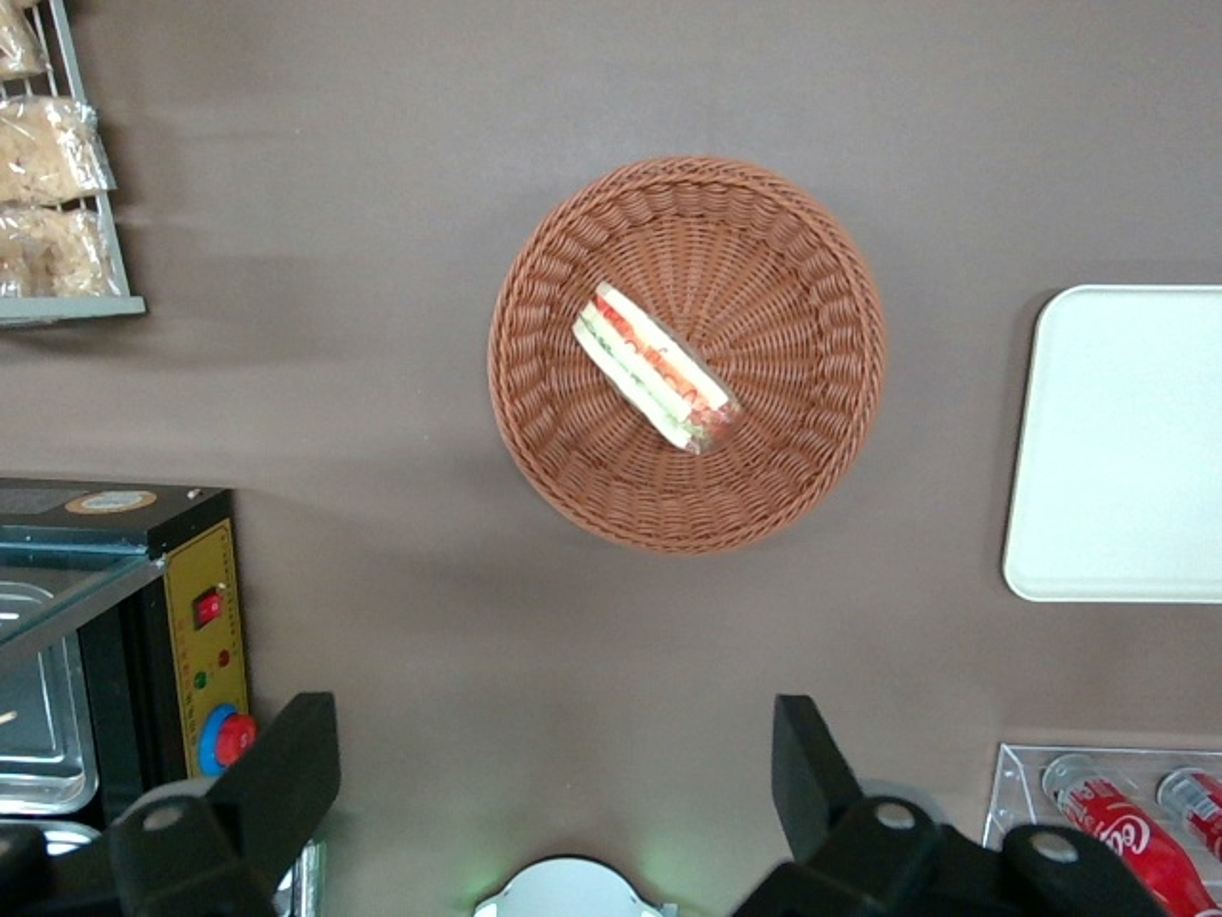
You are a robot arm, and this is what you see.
Prompt: Which would be less likely to stick out past the edges of a small coaster if placed on it, the sandwich or the round basket @ x=552, y=459?
Response: the sandwich

Prompt: If the ratio of the length of the round basket @ x=552, y=459 to the length of the sandwich were reported as greater than 1, would that be an error?
Response: no

